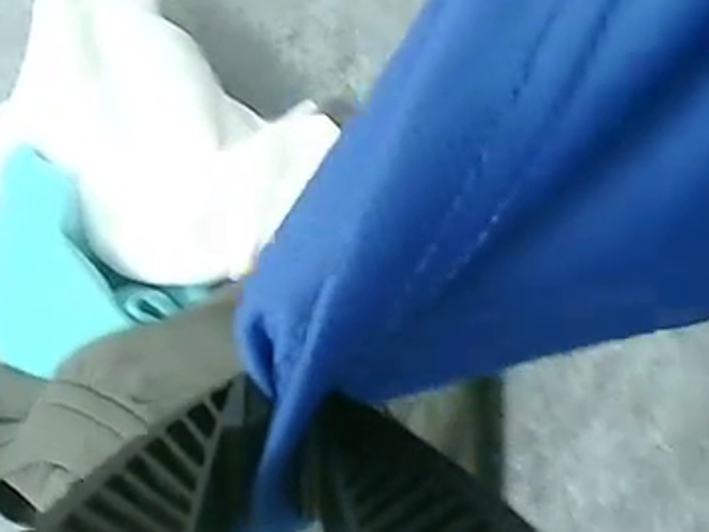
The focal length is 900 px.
### Looking at this photo, what's the depth of the surface at <385, 457> (m)? Tell me briefly.
Approximately 0.114 meters.

### Looking at this photo, is the surface at <558, 451> or the surface at <152, 455> farther from where the picture was taken? Tell me briefly.
That's the surface at <558, 451>.

### Can you tell if the surface at <120, 36> is more than 0.2 meters away from the camera? True or false?
True.

### Distance from the surface at <72, 361> to the surface at <385, 457> (m)? Tell me briefly.
Straight line: 0.187 meters.

### How far apart are the surface at <120, 36> and the surface at <152, 455> in real space, point to point (m)? Tell me briefly.
About 0.249 meters.

